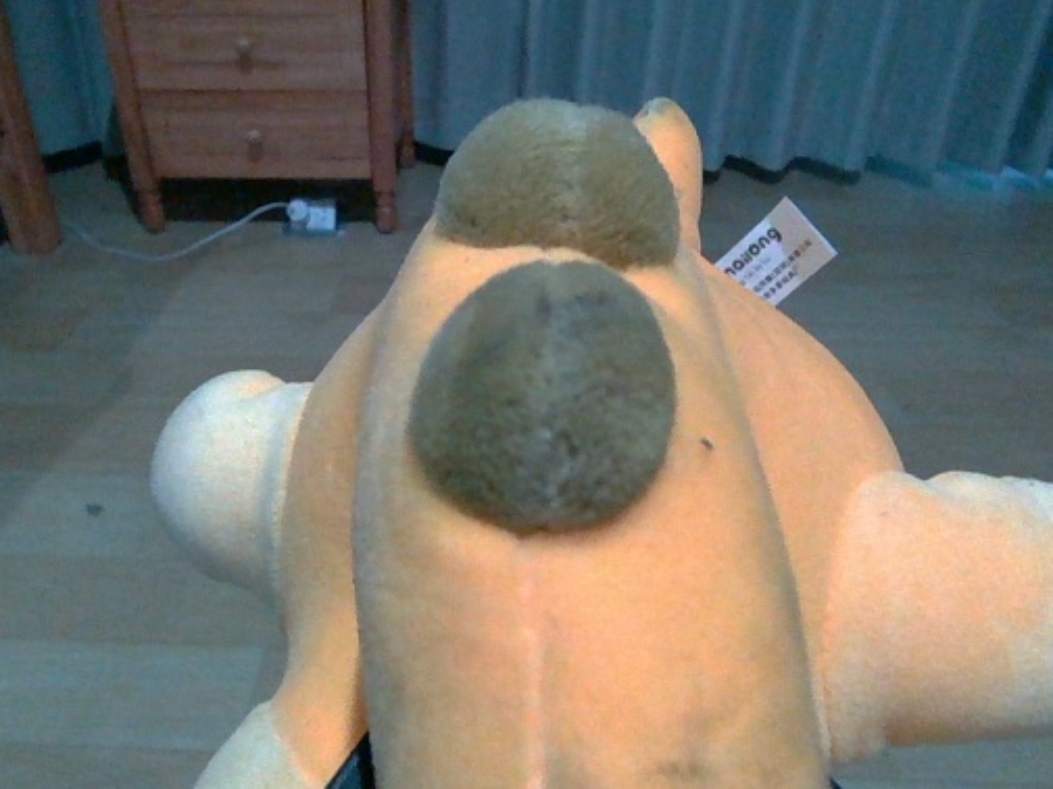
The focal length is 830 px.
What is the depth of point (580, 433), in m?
0.065
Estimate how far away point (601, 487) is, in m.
0.066
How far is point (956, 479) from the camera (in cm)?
13.7
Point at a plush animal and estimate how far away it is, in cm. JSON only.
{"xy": [586, 537], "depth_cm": 6.8}
